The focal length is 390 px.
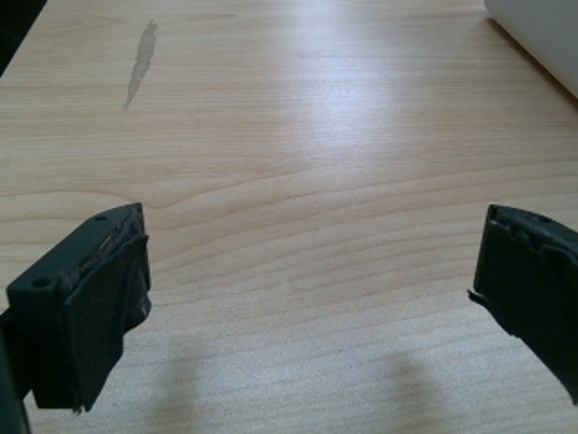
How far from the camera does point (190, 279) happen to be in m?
0.13

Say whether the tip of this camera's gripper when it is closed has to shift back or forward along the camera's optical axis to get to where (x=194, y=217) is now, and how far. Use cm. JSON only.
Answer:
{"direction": "forward", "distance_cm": 3.4}

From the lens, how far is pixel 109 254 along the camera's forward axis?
0.247 feet

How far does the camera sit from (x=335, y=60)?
226mm

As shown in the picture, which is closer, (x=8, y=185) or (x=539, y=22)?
(x=8, y=185)

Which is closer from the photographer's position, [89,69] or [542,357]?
[542,357]

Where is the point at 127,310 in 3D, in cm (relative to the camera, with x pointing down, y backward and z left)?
(2.0, -8.3, 3.5)

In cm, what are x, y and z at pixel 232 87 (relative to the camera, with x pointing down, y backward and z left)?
(-6.8, -20.5, 3.0)

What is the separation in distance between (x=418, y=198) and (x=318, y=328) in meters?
0.07

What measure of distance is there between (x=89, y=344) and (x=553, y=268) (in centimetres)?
8.6

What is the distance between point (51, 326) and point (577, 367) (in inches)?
3.57

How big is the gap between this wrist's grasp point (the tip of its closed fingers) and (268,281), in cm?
2.6

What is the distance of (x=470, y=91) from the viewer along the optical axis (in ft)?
0.69

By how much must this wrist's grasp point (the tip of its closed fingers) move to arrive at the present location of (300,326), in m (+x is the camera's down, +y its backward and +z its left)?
(0.026, -0.008, 0.001)

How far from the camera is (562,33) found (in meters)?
0.20

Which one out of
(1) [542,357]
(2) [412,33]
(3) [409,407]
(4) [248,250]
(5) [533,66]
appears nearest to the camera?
(1) [542,357]

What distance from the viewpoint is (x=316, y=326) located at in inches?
4.82

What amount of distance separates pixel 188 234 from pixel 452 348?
0.312 feet

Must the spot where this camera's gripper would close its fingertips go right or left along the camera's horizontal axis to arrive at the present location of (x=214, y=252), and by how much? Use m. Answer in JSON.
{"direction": "left", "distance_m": 0.032}

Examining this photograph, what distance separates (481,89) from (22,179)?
226 mm

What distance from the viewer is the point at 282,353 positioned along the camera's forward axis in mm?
116

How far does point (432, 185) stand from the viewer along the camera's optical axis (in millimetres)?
164

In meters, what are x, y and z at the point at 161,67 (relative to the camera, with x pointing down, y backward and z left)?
(-0.083, -0.215, 0.071)

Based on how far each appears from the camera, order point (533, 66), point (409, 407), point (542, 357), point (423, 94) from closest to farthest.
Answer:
point (542, 357) < point (409, 407) < point (423, 94) < point (533, 66)

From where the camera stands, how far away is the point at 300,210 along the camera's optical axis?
0.15 m

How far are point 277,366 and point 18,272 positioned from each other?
0.09 meters

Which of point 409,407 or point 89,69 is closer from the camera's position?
point 409,407
